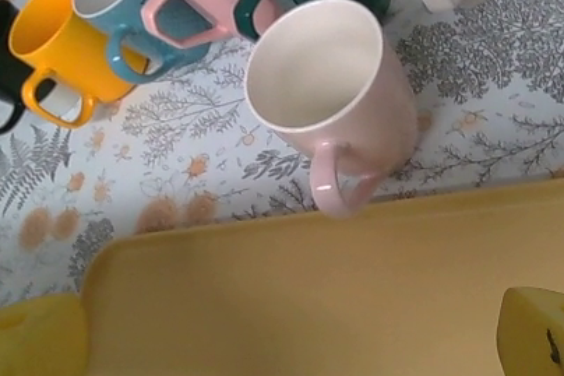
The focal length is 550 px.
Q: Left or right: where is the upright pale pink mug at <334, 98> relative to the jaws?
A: Right
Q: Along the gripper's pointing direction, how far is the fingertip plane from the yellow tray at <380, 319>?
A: 15.6 centimetres
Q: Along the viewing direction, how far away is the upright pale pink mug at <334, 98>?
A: 34.4 centimetres
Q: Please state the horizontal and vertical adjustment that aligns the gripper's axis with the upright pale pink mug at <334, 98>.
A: 3.1 centimetres right / 6.8 centimetres down
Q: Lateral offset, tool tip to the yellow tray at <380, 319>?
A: 5.3 centimetres right
